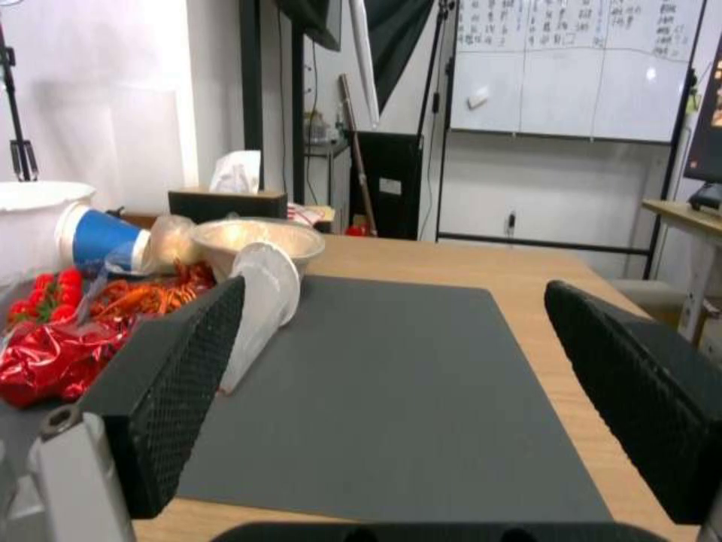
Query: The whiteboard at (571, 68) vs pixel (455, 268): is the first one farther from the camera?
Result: Yes
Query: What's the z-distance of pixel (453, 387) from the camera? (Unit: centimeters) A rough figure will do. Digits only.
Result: 37
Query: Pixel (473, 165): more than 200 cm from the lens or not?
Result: Yes
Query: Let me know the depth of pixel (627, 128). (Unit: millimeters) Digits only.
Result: 2369
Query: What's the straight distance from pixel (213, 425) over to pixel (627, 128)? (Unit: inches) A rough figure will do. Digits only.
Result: 113
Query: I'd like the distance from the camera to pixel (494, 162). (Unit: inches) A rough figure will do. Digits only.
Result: 111
